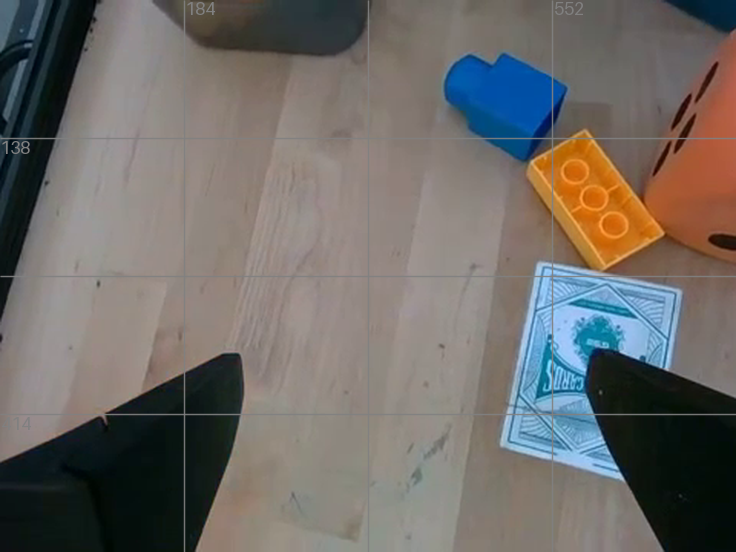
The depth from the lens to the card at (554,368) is 23.0 centimeters.
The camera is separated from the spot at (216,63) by 32.1 centimeters.
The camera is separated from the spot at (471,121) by 27.1 centimeters.
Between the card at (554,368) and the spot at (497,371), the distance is 3.1 centimeters.
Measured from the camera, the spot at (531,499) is 23.8 centimeters away.
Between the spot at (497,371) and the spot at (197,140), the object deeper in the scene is the spot at (197,140).
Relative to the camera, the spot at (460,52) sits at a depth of 29.1 centimeters.
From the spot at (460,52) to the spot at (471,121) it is 5.1 centimeters.
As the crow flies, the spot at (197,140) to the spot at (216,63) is 5.4 centimeters.
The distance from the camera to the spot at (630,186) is 25.9 centimeters.
